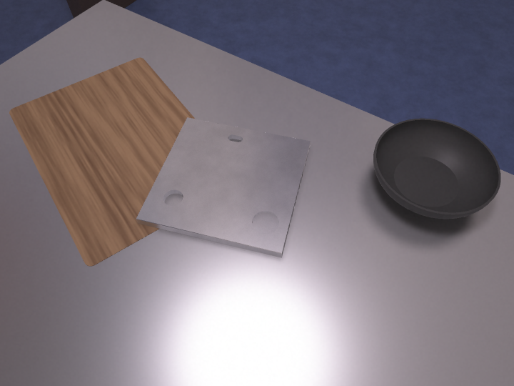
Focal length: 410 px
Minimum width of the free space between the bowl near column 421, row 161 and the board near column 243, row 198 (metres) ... 0.080
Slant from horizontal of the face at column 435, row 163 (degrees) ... 2
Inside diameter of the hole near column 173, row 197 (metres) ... 0.023
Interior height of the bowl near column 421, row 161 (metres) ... 0.035
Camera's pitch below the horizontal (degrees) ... 55
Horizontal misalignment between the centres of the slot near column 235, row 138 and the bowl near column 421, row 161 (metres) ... 0.241
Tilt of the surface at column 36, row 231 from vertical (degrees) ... 90
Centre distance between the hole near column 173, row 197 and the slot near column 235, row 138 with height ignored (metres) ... 0.115
